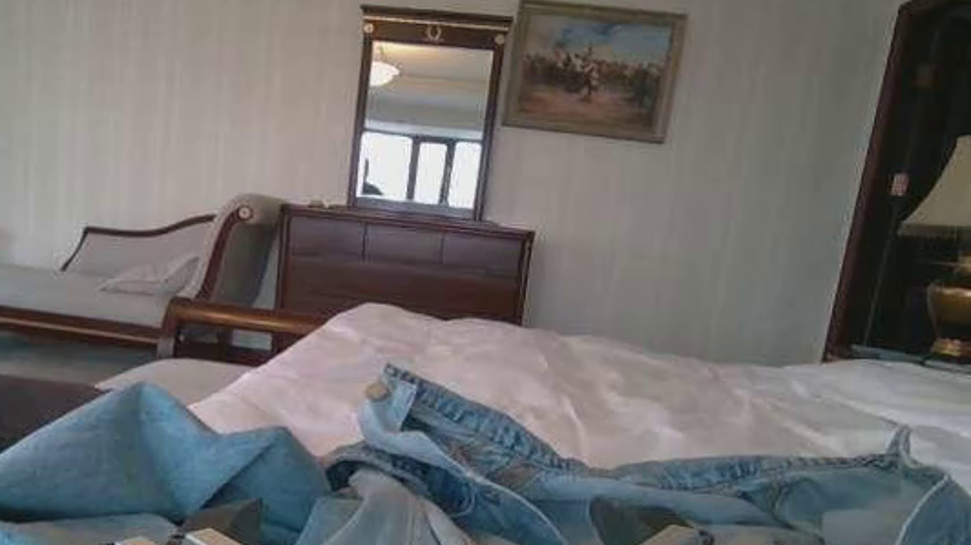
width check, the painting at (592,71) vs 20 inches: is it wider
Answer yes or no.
yes
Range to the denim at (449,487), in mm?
549 millimeters
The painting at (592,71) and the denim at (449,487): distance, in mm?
3438 millimeters
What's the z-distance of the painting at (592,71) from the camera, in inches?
138.4 inches
